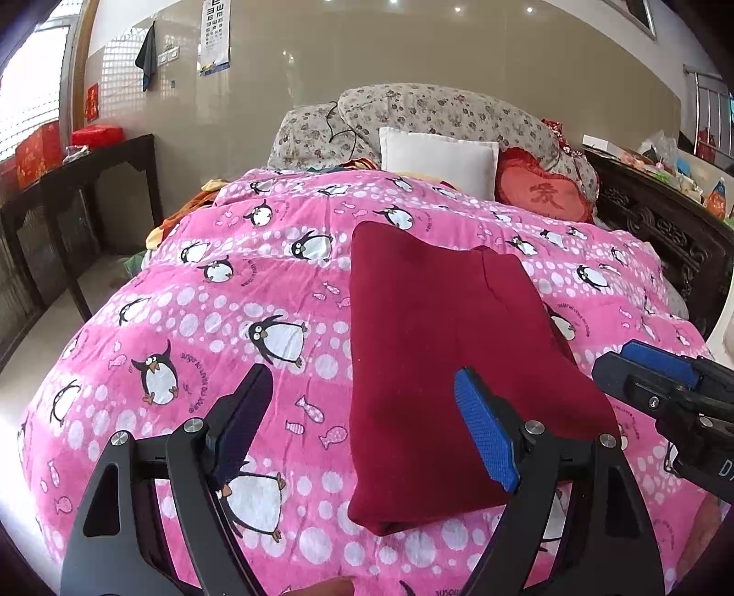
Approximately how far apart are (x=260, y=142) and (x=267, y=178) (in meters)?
0.806

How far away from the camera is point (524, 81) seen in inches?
33.45

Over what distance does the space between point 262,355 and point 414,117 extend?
0.947 metres

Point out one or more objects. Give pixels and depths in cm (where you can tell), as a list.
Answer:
- pink penguin quilt (230, 321): 23.2 cm
- dark side table (78, 184)
- white pillow (438, 161): 76.9 cm
- folded dark red garment (450, 349): 17.3 cm
- red heart cushion (546, 197): 75.0 cm

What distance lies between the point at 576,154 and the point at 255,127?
1.472 metres

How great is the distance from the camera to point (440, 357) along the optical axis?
0.549ft

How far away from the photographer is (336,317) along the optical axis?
10.22 inches

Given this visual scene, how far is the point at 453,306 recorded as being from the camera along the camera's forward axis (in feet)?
0.671

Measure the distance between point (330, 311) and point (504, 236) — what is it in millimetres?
269

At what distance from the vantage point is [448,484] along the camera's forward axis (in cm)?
11.2

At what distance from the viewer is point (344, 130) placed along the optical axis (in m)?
0.861

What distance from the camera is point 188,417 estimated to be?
0.160 m

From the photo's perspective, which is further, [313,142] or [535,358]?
[313,142]

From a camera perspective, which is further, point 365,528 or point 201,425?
point 365,528

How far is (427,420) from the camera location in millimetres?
137

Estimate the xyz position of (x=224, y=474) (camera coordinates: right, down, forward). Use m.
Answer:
(-0.040, 0.050, 0.062)

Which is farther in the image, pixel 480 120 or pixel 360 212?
pixel 480 120

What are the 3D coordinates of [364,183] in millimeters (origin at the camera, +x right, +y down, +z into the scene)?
(2, -183, 420)
